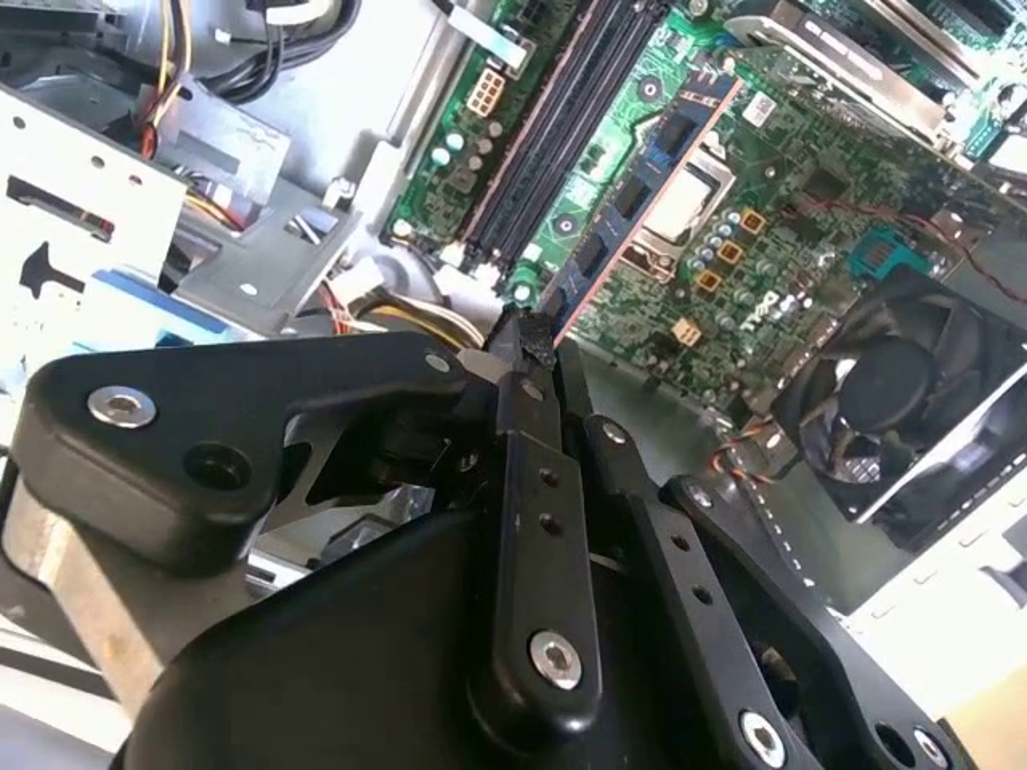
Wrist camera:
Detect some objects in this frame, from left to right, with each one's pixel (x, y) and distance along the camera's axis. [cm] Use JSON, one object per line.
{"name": "metal drive bracket", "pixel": [73, 201], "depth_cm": 17.9}
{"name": "metal drive bracket", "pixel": [206, 133], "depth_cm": 26.7}
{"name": "black cable bundle", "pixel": [254, 76], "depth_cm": 29.0}
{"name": "metal drive bracket", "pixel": [257, 279], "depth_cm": 22.8}
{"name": "black RAM slot", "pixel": [560, 127], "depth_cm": 30.2}
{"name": "metal drive bracket", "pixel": [746, 725], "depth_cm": 6.4}
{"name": "green computer motherboard", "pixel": [795, 201], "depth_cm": 32.9}
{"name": "black cooling fan", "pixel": [917, 401], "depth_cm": 25.2}

